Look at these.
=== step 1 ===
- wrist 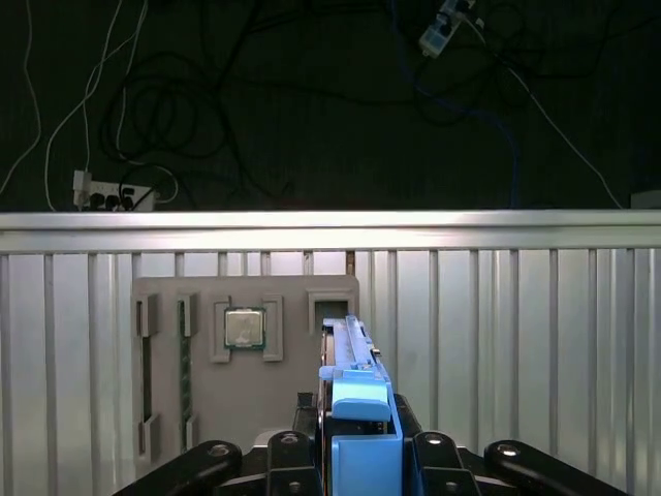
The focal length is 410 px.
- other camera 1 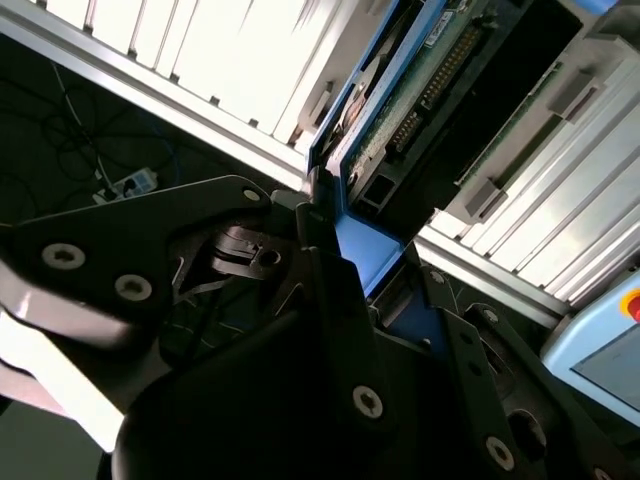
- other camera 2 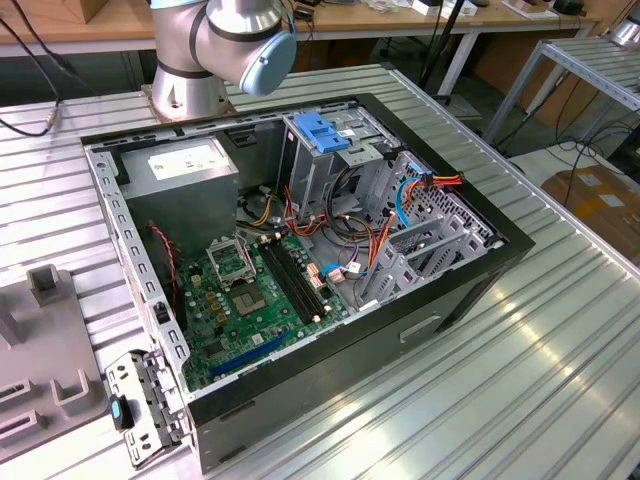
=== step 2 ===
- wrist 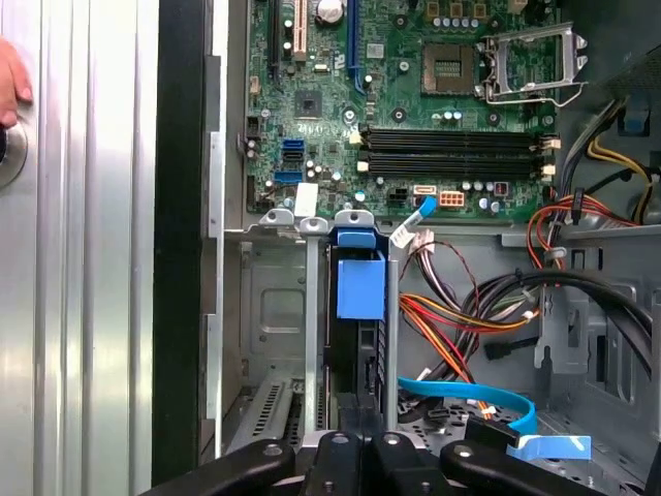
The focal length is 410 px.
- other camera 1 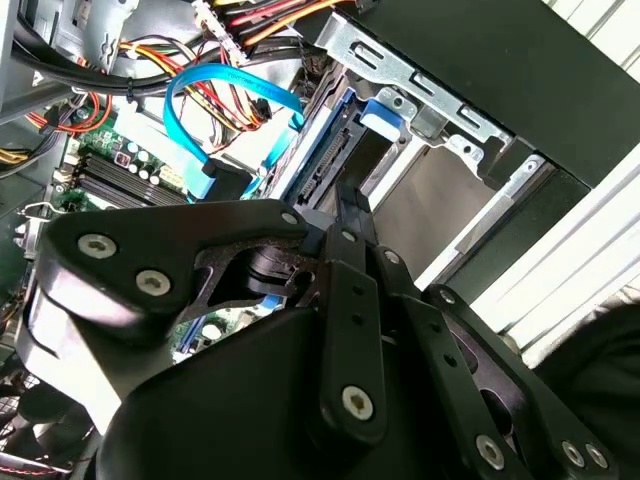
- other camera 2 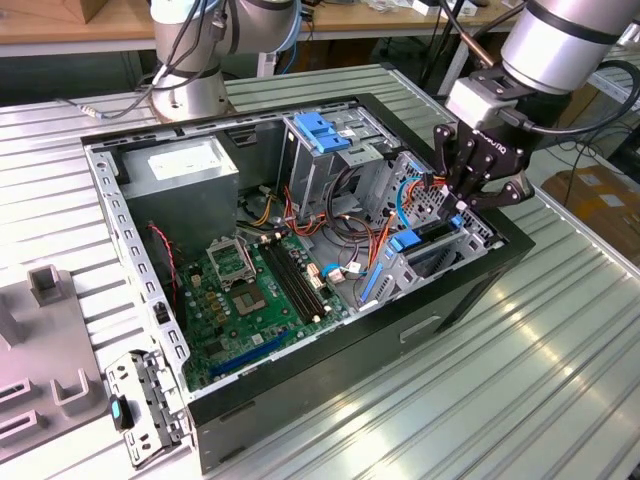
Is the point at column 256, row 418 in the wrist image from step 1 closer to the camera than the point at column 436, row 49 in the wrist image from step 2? no
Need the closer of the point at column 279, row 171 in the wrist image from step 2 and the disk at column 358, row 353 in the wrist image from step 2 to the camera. the disk at column 358, row 353 in the wrist image from step 2
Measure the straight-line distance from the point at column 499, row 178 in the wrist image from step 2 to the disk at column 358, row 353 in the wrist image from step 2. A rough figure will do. 205 millimetres
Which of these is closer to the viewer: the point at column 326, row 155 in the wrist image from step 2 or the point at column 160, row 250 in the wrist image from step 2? the point at column 160, row 250 in the wrist image from step 2
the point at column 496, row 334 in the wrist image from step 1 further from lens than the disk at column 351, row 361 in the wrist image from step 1 yes
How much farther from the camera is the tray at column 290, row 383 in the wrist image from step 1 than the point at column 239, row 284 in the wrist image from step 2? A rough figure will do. 50 millimetres
